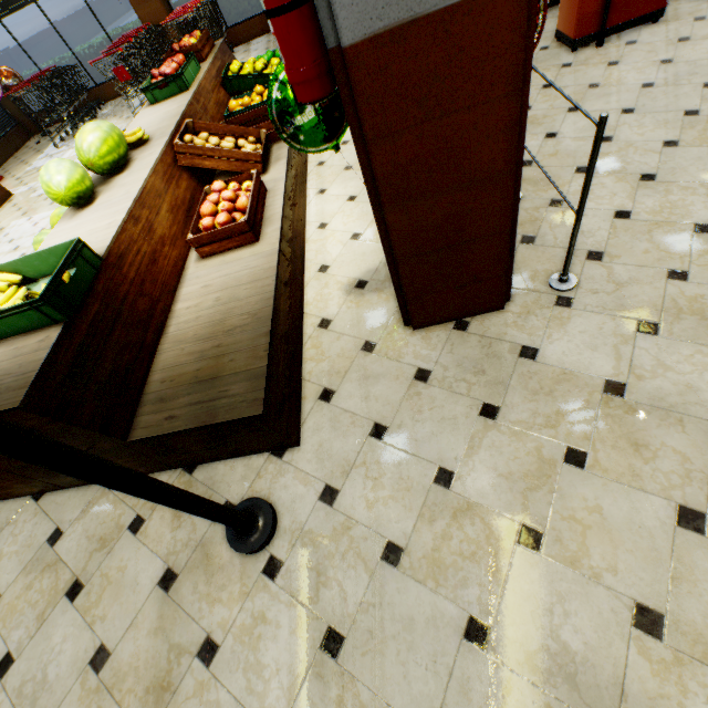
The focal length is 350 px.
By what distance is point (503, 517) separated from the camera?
5.40 feet

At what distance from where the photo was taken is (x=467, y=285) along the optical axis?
82.7 inches

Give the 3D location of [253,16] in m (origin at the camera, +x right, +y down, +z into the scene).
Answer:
(-2.48, -8.37, 8.77)

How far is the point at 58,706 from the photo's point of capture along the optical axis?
173 cm

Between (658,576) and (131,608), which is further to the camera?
(131,608)

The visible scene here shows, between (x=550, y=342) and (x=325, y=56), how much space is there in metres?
1.81

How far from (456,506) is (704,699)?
37.8 inches

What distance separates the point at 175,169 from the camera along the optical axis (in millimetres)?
3150

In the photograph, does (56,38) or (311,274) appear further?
(56,38)

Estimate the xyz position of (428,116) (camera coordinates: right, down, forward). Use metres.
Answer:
(0.29, -0.92, 1.37)

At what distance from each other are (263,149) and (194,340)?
6.88ft

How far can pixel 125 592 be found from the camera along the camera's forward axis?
1.95m

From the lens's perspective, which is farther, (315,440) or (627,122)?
(627,122)

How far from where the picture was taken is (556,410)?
1842 millimetres

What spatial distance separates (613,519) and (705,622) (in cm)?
39

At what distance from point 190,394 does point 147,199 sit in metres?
1.74

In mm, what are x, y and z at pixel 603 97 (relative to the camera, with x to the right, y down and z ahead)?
(2315, -2377, 3285)

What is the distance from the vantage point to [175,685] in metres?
1.64

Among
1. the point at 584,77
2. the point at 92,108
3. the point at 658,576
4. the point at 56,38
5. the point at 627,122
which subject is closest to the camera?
the point at 658,576

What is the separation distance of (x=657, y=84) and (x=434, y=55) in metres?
3.41

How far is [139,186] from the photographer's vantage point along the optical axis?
270 centimetres

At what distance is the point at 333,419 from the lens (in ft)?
7.18

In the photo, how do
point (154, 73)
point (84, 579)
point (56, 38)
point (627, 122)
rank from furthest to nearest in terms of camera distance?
point (56, 38), point (154, 73), point (627, 122), point (84, 579)
